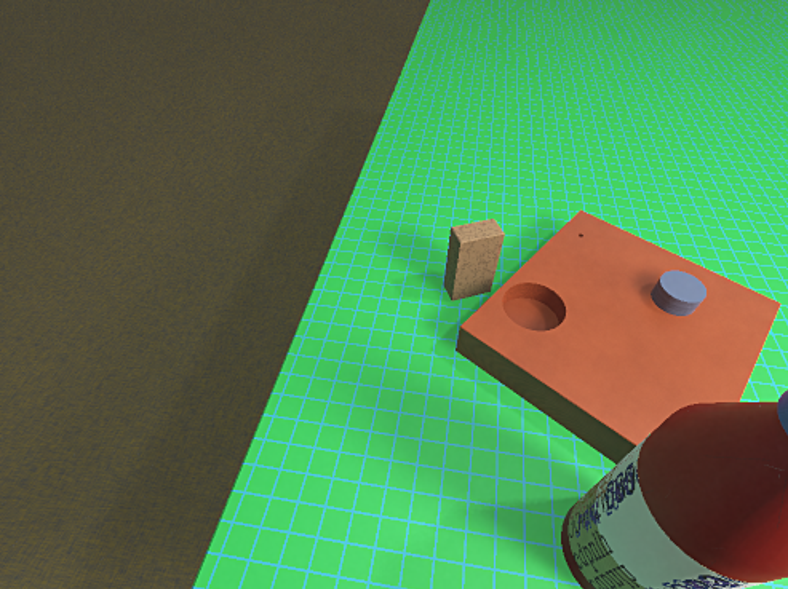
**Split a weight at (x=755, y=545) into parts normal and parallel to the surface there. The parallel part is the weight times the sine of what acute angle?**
Roughly 63°.

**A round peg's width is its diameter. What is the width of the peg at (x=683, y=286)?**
Roughly 34mm.

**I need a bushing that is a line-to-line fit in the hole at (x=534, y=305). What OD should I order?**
Roughly 50mm.

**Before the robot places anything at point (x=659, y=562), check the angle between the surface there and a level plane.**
Roughly 90°.

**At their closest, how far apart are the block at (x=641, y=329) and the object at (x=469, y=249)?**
Roughly 16mm.

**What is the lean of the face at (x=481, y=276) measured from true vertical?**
Roughly 0°.

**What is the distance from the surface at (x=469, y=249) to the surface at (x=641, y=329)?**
Roughly 145mm.

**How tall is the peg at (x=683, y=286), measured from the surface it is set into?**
Roughly 17mm.

